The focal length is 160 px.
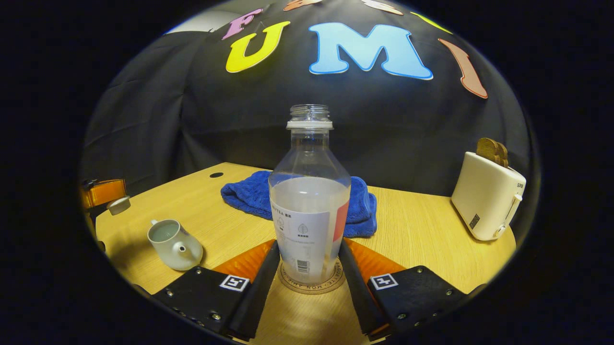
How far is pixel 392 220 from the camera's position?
0.863 feet

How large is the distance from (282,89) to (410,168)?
1.632 feet

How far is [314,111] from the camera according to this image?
0.09m

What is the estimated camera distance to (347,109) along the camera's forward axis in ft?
1.28

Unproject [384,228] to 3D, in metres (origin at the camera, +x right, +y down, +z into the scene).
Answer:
(0.142, 0.107, 0.244)

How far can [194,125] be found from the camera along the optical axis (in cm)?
72.7

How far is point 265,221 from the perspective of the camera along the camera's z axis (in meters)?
0.29

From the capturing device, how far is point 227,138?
2.069ft

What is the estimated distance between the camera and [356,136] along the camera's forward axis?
16.12 inches

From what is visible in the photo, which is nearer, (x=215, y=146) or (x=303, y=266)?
(x=303, y=266)

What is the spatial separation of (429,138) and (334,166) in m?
0.40

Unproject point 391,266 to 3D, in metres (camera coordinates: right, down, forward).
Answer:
(0.059, 0.071, 0.079)

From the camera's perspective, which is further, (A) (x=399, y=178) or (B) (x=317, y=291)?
(A) (x=399, y=178)

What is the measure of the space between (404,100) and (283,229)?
1.469ft

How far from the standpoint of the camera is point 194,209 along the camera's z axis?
1.083 feet

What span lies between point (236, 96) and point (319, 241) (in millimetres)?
681

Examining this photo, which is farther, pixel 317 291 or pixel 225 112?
pixel 225 112

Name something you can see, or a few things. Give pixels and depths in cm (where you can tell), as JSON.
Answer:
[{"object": "round coaster", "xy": [312, 283], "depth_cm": 13.4}, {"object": "white toaster", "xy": [487, 199]}, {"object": "water bottle", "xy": [309, 201]}, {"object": "folded blue towel", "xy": [249, 196], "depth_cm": 33.8}, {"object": "teapot lid", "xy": [118, 205]}]
